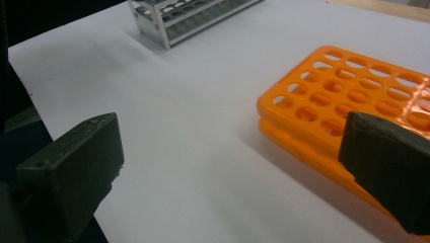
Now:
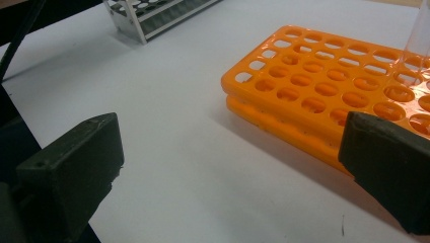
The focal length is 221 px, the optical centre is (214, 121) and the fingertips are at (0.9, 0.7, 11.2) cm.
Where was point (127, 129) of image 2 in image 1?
[149, 143]
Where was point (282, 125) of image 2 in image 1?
[320, 157]
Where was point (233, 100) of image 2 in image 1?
[267, 123]
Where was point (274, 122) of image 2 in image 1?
[311, 152]
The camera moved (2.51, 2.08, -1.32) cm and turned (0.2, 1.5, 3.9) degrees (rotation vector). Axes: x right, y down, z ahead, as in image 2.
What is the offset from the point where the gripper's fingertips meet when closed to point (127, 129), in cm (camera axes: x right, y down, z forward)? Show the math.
In image 1: (149, 143)
Lens distortion: small
Without the rotation = (149, 143) rotated by (-0.2, -1.5, -3.9) degrees = (144, 149)
Parallax in y = 149 - 129 = 20 px
Pixels from centre = 149 - 121 = 28 px
Depth = (focal length · move down - pixels from centre · move ahead) / parallax = (221 · 2.08 - 28 · (-1.32)) / 20 = (459.68 - (-36.96)) / 20 = 496.64 / 20 = 24.8 cm
Right of the camera = (x - centre x) · depth / focal length = (127 - 214) · 24.8 / 221 = -9.8 cm
Down from the camera = (y - centre y) · depth / focal length = (129 - 121) · 24.8 / 221 = 0.9 cm
From the fingertips = (right, down, depth) - fingertips = (-9.8, 0.9, 24.8) - (0.9, 0.7, 11.2) = (-10.7, 0.2, 13.6) cm
Would the fingertips close on that exact spot? no
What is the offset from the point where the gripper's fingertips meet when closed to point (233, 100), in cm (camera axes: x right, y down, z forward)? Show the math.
In image 1: (267, 123)
Lens distortion: small
Without the rotation = (267, 123) rotated by (-0.2, -1.5, -3.9) degrees = (261, 120)
Parallax in x = 261 - 233 = 28 px
Pixels from centre = 261 - 214 = 47 px
Depth = (focal length · move right - pixels from centre · move ahead) / parallax = (221 · 2.51 - 47 · (-1.32)) / 28 = (554.71 - (-62.04)) / 28 = 616.75 / 28 = 22.0 cm
Right of the camera = (x - centre x) · depth / focal length = (233 - 214) · 22.0 / 221 = 1.9 cm
Down from the camera = (y - centre y) · depth / focal length = (100 - 121) · 22.0 / 221 = -2.1 cm
From the fingertips = (right, down, depth) - fingertips = (1.9, -2.1, 22.0) - (0.9, 0.7, 11.2) = (1.0, -2.8, 10.8) cm
Would the fingertips close on that exact spot? no
